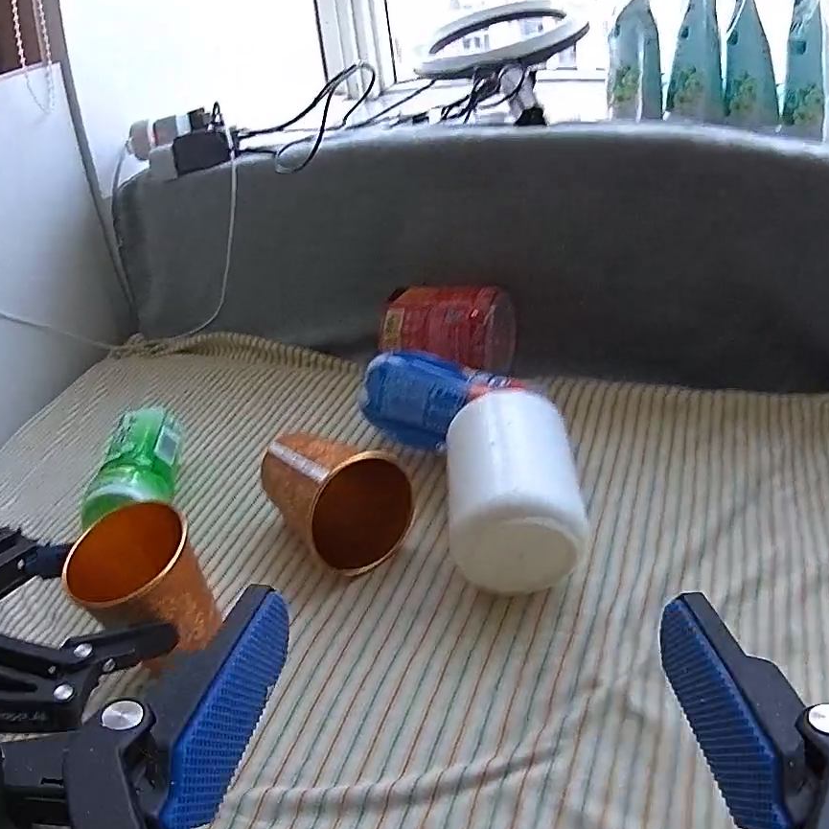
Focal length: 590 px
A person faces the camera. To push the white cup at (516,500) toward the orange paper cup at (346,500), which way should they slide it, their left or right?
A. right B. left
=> A
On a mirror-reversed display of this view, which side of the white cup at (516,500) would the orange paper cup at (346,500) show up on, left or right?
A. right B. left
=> A
